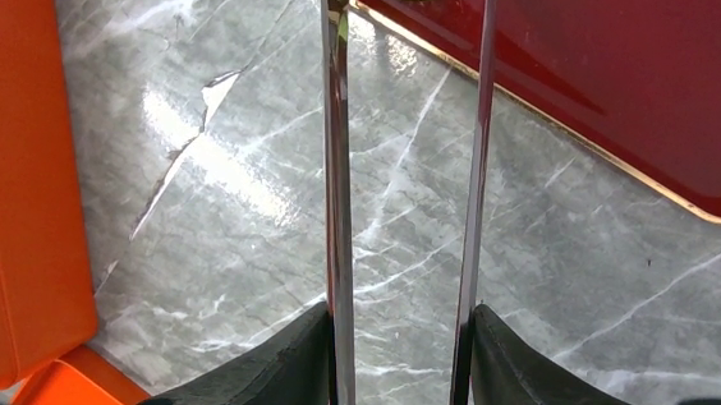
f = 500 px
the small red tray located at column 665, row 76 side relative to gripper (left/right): right
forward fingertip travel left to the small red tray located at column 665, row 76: 106 millimetres
